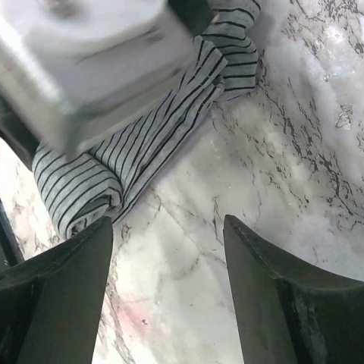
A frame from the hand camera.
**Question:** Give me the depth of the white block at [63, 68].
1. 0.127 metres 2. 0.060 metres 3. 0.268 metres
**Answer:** 2.

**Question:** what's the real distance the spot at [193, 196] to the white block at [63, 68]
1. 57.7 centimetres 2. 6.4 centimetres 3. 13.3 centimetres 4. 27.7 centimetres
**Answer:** 3.

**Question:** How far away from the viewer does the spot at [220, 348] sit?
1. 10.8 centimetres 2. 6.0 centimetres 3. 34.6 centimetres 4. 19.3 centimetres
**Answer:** 4.

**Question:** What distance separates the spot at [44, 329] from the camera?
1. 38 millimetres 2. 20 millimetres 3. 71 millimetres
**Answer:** 3.

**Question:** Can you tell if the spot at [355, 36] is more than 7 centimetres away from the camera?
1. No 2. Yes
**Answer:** 2.

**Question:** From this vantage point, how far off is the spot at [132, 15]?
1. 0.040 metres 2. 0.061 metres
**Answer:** 2.

